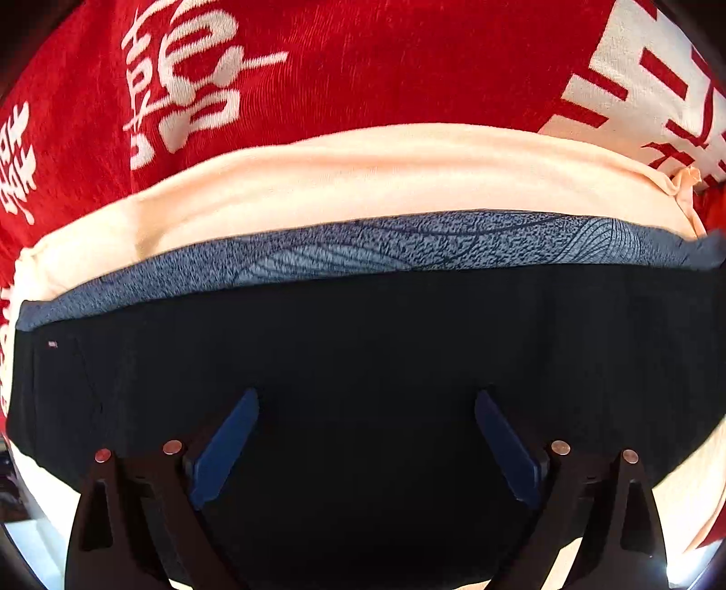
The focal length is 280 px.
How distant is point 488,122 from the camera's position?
0.470 ft

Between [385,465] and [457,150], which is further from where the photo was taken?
[457,150]

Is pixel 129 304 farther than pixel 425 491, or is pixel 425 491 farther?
pixel 129 304

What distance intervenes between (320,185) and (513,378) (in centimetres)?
15.0

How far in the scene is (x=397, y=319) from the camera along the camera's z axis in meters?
0.129

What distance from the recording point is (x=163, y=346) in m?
0.136

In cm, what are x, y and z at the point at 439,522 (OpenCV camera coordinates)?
(3.5, 9.8, 9.8)

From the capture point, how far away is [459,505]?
100mm

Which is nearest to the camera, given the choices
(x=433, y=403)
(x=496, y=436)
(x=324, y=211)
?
(x=496, y=436)

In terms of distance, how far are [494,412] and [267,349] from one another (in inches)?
4.11

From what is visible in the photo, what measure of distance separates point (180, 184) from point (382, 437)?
0.640 feet

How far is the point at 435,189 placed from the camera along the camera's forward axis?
15.4 cm

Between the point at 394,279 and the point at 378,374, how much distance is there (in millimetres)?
46

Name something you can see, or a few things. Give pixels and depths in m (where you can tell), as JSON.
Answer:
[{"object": "blue-grey patterned waistband", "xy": [408, 245]}, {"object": "pants", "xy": [363, 344], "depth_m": 0.126}, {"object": "cream cloth", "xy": [344, 181], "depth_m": 0.156}]

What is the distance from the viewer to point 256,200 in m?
0.160

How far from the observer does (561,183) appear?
5.95 inches

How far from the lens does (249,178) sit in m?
0.152

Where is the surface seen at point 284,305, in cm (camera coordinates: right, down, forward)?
(-4.0, -0.2, 13.6)
